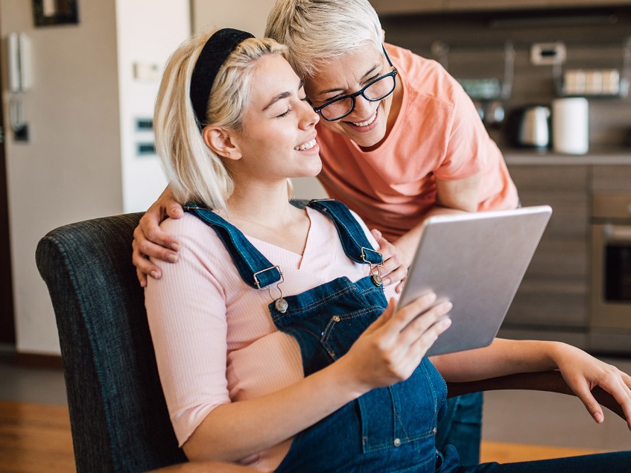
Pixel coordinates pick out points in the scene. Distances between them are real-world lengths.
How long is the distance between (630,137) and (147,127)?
240cm

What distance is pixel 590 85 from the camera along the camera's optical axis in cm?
389

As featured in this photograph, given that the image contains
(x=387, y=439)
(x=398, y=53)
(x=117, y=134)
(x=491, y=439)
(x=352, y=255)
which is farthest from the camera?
(x=117, y=134)

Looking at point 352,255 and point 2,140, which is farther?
point 2,140

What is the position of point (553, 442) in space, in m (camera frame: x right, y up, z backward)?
(0.81, -0.70, -2.60)

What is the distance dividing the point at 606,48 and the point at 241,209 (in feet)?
10.6

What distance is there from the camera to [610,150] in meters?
3.81

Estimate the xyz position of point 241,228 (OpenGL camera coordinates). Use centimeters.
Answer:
(-12, 1, -127)

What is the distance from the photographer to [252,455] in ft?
3.46

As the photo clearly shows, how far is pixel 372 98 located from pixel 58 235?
652 mm

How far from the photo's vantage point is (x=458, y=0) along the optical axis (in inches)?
147

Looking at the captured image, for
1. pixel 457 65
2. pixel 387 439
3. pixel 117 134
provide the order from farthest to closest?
pixel 457 65 → pixel 117 134 → pixel 387 439

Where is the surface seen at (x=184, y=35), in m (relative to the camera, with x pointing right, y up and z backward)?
(-0.64, 0.99, -3.85)

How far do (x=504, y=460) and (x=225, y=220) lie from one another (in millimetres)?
1584

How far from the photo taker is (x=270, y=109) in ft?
4.07

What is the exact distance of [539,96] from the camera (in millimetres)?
4062

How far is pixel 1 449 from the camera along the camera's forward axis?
2.71 meters

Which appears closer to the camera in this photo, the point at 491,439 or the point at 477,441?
the point at 477,441

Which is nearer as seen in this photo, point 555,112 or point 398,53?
point 398,53

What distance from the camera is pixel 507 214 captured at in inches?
36.4

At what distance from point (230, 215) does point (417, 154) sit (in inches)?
23.3

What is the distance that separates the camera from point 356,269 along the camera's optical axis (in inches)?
51.9

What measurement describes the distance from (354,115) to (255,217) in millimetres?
316
